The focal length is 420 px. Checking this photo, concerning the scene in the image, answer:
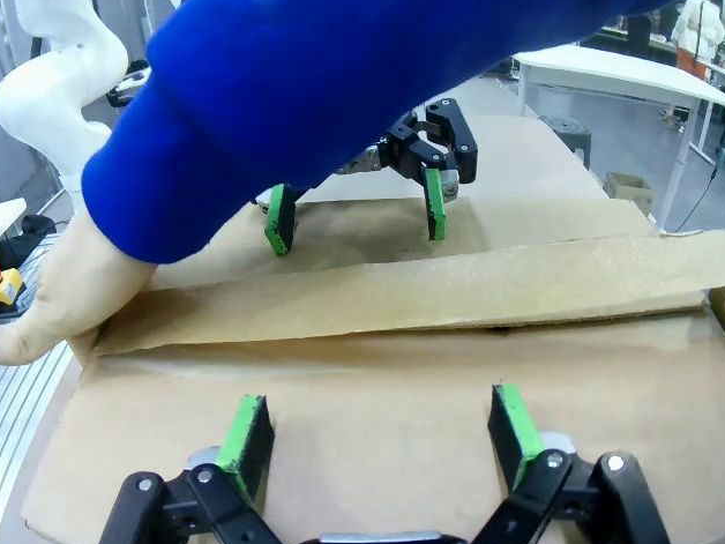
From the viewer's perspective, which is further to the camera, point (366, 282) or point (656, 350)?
point (366, 282)

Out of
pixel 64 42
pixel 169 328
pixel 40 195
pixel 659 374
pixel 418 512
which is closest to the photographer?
pixel 418 512

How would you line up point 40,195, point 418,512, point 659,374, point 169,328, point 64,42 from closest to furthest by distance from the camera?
point 418,512 < point 659,374 < point 169,328 < point 64,42 < point 40,195

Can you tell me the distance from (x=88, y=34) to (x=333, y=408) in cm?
65.8

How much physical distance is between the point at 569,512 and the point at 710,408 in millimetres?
105

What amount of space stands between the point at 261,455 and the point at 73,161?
576 mm

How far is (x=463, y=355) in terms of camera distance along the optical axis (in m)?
0.187

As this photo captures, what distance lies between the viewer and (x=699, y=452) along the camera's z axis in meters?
0.112

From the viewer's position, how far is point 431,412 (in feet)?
0.478

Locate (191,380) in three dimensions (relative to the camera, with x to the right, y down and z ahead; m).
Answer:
(-0.073, 0.046, 0.164)

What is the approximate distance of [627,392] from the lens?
0.140 metres

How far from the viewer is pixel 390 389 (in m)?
0.155

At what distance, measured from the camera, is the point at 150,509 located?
0.077m

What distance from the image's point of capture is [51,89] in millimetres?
399

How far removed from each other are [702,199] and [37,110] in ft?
10.022

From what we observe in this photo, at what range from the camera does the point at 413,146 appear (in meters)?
0.249

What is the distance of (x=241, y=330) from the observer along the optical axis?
0.199 metres

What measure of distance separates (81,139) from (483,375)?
1.956ft

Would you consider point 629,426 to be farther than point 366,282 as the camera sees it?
No

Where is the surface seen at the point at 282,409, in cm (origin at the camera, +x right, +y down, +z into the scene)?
(-3.1, 5.2, 15.2)

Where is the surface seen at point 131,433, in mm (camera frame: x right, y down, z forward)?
(-94, 65, 143)

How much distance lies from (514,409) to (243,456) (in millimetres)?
80

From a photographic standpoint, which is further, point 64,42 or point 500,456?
point 64,42
